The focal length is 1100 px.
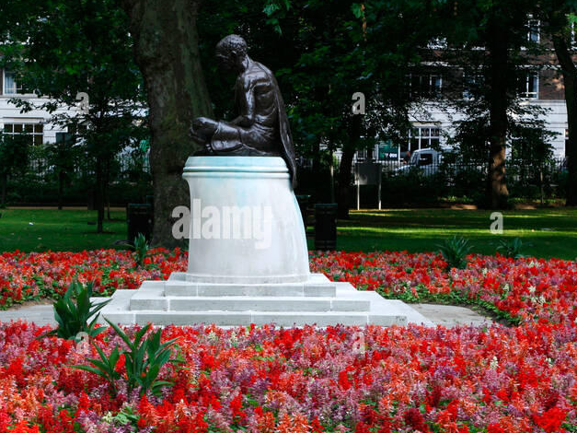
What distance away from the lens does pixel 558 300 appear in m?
11.3

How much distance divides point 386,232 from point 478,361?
1834 cm

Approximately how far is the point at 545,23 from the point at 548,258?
1796cm

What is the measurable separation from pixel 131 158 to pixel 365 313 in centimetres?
2980

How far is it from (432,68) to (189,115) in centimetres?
2284

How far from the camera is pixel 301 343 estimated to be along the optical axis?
8431 mm

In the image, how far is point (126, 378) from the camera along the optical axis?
267 inches

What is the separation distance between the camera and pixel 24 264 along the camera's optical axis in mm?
14095

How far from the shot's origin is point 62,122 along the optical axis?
1187 inches

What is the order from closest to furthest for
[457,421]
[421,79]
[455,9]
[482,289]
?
[457,421] < [482,289] < [455,9] < [421,79]

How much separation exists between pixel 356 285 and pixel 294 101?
1350 cm

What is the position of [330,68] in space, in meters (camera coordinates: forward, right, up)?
(24.78, 0.93, 3.27)

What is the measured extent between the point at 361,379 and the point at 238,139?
456 centimetres

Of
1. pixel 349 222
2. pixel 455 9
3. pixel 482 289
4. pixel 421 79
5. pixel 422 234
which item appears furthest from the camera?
pixel 421 79

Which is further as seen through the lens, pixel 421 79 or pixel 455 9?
pixel 421 79

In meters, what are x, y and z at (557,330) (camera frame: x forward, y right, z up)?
(9.23, 2.21, -0.94)

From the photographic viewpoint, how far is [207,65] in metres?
24.0

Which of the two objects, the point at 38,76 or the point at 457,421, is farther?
the point at 38,76

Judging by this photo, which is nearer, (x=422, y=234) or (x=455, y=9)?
(x=455, y=9)

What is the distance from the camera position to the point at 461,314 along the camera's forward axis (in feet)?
38.6

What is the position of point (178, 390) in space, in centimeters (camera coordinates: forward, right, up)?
(682, -69, -108)

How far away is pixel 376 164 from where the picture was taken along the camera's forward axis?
37839 millimetres

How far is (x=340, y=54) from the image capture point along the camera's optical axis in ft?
83.5
